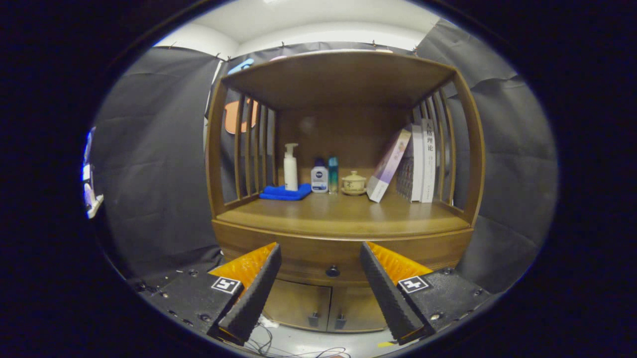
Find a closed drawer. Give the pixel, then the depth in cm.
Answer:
(318, 263), 24.6 cm

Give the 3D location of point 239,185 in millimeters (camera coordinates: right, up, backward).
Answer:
(-226, -14, -391)

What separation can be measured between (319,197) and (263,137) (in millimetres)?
300

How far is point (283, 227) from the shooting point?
0.269m

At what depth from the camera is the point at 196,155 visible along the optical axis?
84.7 cm

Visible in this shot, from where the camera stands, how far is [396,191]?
1.755 ft

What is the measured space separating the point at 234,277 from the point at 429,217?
0.353 meters

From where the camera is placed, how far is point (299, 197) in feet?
1.535

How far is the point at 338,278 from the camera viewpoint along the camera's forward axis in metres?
0.243

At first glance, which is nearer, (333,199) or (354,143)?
(333,199)

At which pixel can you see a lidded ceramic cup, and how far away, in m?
(354, 182), 0.499 m

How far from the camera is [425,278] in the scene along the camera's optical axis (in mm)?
64

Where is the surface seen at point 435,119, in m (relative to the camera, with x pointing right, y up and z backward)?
(0.320, 0.201, -0.339)

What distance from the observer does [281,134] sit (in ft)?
1.956

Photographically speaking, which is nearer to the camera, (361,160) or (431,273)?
(431,273)

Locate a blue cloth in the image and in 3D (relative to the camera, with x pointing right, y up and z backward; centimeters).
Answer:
[285, 193], at (-11.4, -4.3, -47.5)

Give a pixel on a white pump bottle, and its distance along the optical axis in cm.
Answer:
(290, 167), 53.6 cm

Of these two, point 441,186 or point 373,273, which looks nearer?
point 373,273

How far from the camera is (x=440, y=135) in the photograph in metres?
0.322

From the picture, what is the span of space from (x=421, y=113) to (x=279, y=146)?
1.788 ft

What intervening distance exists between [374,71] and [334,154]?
14.35 inches
